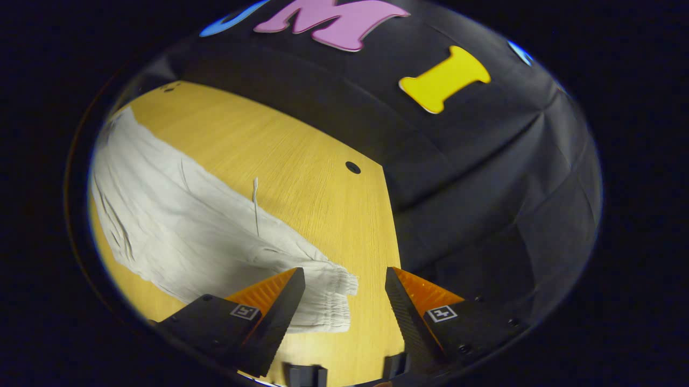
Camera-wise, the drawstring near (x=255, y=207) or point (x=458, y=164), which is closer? drawstring near (x=255, y=207)
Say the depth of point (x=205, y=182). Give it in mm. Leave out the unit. 212
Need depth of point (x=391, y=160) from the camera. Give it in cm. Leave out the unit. 70.9
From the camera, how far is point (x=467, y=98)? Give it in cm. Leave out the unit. 37.3
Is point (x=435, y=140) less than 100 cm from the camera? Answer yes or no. yes
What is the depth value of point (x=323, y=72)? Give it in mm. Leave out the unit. 387
